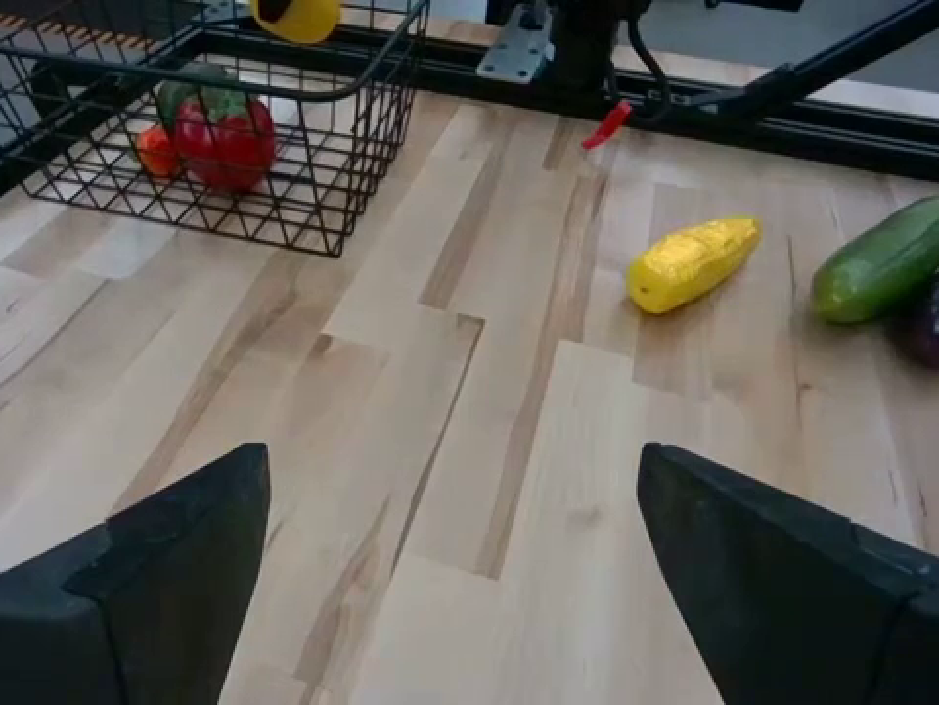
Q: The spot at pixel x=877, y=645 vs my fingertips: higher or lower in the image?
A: Lower
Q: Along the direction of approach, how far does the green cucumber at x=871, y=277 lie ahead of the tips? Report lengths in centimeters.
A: Approximately 26.3 cm
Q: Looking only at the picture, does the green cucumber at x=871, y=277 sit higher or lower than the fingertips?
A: Higher
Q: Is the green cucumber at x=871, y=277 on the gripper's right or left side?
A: Right
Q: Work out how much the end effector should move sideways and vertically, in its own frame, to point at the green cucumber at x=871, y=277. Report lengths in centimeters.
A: 26.2 cm right / 2.5 cm down
